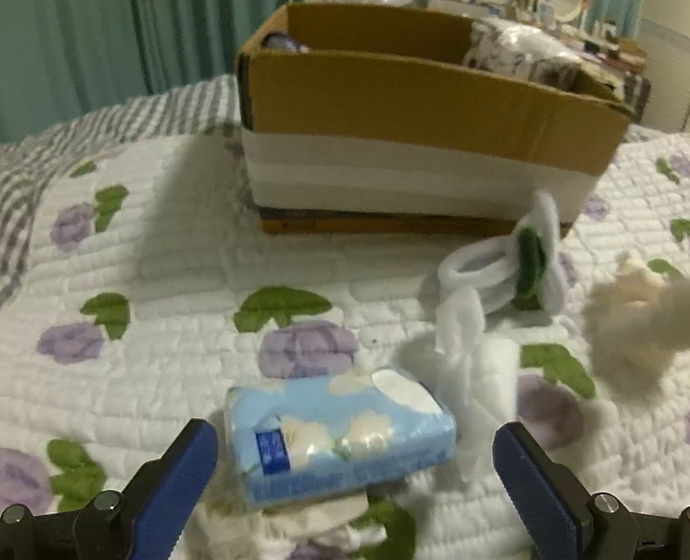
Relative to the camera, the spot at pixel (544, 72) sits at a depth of 19 centimeters.
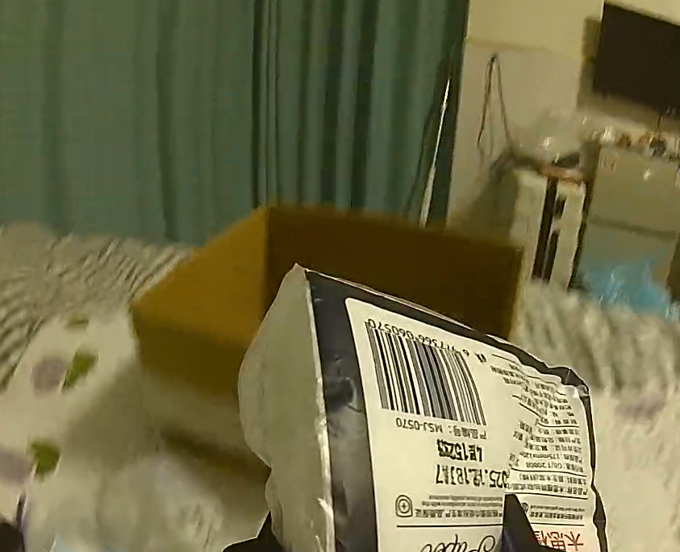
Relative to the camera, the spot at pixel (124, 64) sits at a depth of 128 centimeters.
